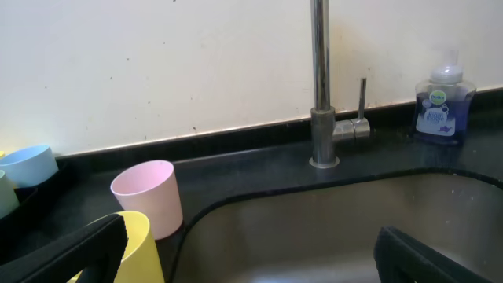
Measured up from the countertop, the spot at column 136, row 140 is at 5.3 cm.
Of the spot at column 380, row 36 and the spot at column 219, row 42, the spot at column 380, row 36 is lower.
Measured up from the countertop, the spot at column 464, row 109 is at 5.5 cm.
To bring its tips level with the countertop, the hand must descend 17.3 cm.
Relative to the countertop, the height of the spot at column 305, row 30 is 20.6 cm.
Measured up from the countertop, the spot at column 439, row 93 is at 8.2 cm.
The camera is 24.8 cm above the countertop.
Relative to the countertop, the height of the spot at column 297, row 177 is 0.0 cm.
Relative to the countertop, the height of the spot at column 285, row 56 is 16.8 cm.
